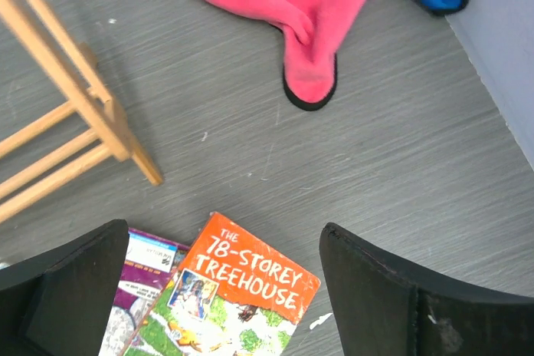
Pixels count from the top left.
If pixels are streamed from the bottom row upward, does the purple book located at (x=154, y=253) arrive before the orange paperback book located at (x=221, y=320)? -> no
If rows were numbered upward starting from the bottom edge, which of the orange paperback book located at (x=221, y=320) or the purple book located at (x=154, y=253) would be in a lower-numbered row? -> the orange paperback book
